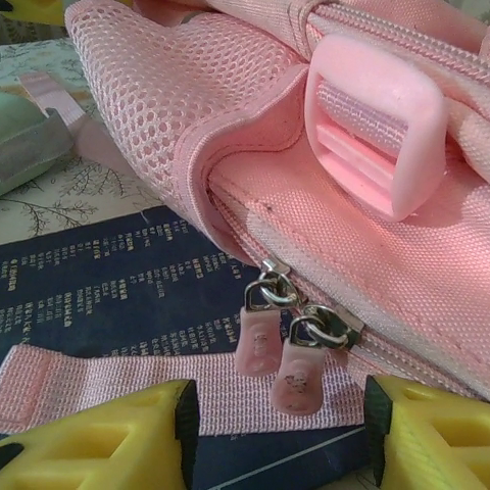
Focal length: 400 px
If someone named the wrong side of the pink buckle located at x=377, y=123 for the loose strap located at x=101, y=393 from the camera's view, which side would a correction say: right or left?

left

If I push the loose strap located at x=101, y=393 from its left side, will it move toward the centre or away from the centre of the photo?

toward the centre

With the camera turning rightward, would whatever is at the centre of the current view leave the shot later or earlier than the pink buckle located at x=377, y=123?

earlier

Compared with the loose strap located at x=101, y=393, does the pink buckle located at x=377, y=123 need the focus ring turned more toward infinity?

no

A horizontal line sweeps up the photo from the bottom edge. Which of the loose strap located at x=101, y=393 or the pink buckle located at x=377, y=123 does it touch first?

the loose strap

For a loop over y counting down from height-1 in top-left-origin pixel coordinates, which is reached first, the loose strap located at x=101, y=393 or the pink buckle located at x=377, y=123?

the loose strap

